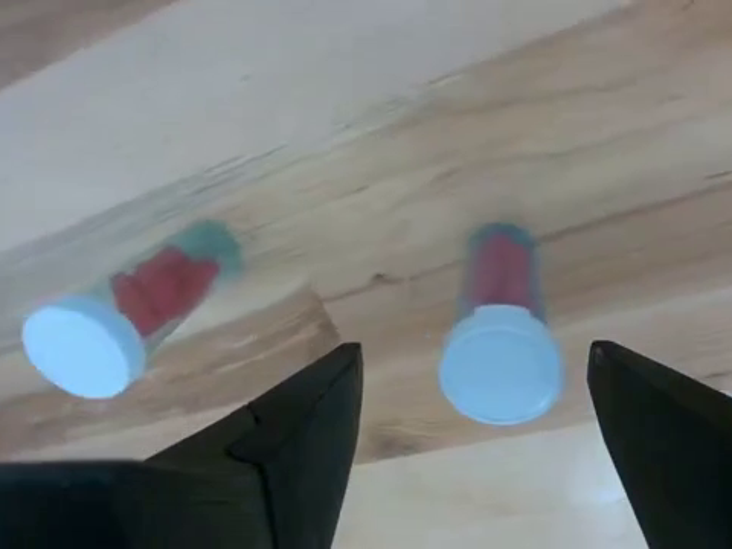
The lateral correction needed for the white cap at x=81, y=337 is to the left.
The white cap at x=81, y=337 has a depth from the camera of 11.2 centimeters.
